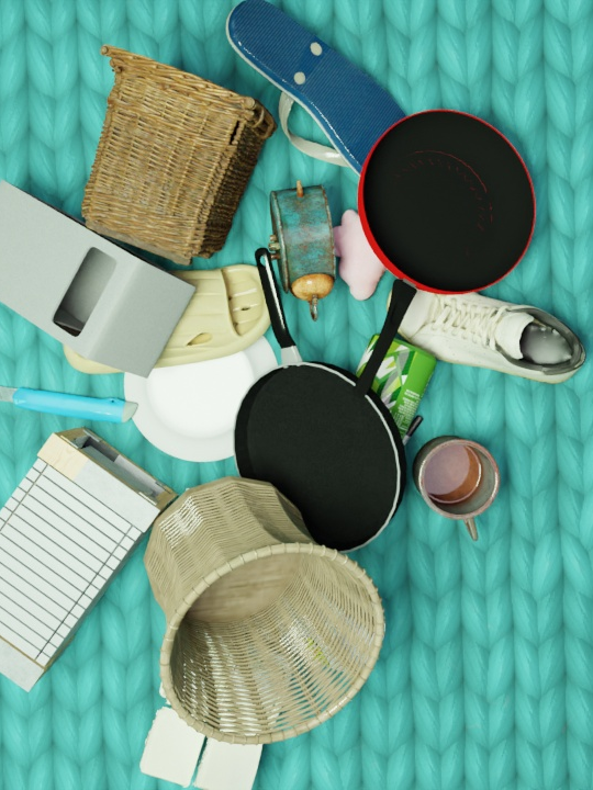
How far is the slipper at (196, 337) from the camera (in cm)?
117.1
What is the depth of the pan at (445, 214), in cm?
112.0
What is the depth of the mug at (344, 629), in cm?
118.1
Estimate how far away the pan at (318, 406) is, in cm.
113.8
